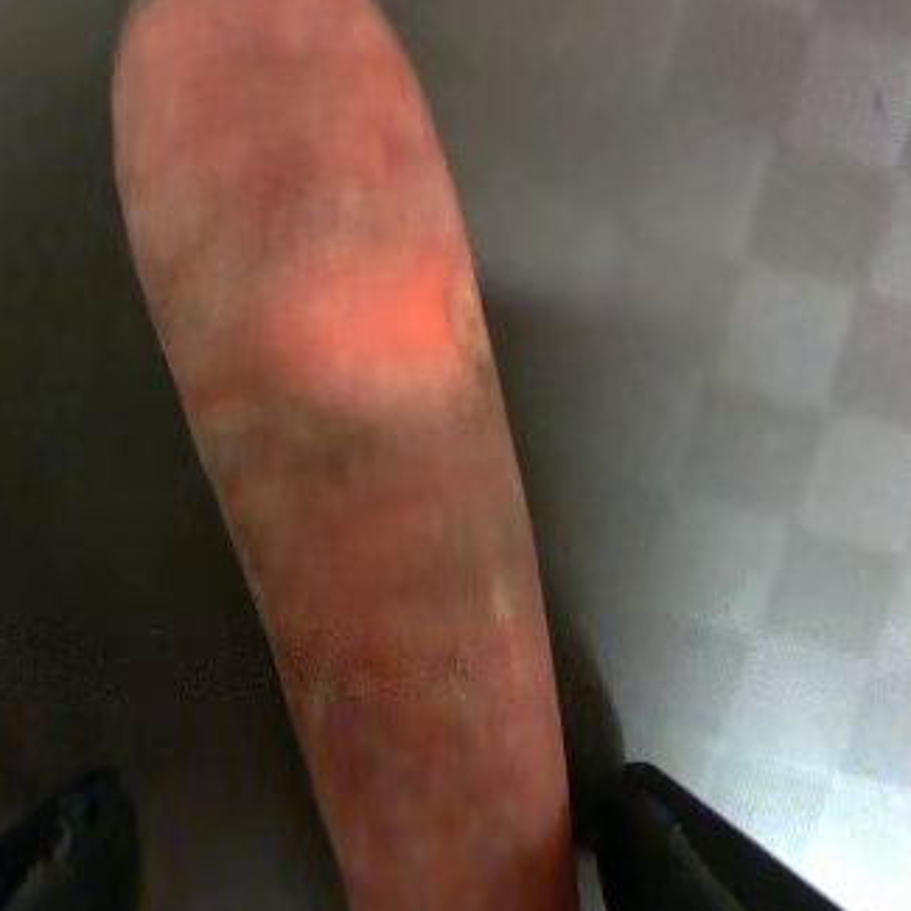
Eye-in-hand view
The distance from the fingertips to the carrot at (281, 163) is 0.064 meters.
